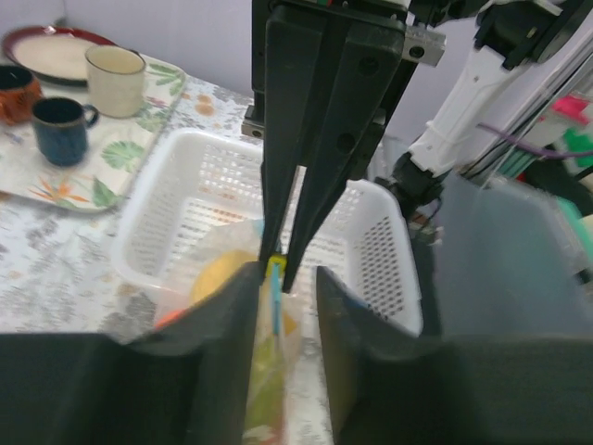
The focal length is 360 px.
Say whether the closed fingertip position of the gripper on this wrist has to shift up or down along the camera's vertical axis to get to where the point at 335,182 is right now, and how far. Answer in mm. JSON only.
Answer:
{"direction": "up", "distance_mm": 38}

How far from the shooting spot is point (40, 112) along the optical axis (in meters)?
0.478

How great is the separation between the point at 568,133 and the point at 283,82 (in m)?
2.841

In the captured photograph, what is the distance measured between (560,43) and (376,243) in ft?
1.057

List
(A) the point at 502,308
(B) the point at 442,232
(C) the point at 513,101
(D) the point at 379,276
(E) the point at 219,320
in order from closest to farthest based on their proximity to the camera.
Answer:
(E) the point at 219,320, (D) the point at 379,276, (A) the point at 502,308, (B) the point at 442,232, (C) the point at 513,101

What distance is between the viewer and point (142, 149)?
0.597 meters

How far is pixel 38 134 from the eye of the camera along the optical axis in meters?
0.477

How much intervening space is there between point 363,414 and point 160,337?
0.041m

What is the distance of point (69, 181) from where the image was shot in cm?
50.9

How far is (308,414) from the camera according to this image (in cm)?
41.3

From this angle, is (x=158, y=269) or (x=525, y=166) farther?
(x=525, y=166)

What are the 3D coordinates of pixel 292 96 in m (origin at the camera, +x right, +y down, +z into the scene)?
(0.001, -0.053, 0.149)

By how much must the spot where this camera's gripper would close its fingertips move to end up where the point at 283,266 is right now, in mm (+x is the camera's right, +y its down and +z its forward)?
(-2, 2, 29)

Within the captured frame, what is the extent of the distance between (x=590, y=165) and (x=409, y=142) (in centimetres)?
120.9

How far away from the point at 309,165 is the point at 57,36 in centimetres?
79.1

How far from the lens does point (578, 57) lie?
708 millimetres

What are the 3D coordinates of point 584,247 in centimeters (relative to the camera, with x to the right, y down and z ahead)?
(72.9, 5.5, 88.7)

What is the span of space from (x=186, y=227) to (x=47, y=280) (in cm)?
18.2

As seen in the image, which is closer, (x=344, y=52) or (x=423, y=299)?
(x=344, y=52)

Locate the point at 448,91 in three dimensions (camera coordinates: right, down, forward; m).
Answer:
(0.361, -0.304, 0.814)

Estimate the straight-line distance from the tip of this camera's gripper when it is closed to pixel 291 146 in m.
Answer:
0.054

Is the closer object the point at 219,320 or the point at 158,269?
the point at 219,320

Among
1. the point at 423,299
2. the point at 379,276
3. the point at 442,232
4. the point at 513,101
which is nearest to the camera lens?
the point at 379,276

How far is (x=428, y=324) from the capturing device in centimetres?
55.7

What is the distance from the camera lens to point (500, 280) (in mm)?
691

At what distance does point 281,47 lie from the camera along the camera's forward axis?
0.138 meters

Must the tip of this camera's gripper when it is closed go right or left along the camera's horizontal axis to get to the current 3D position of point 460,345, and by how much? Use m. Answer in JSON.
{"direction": "right", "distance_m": 0.017}
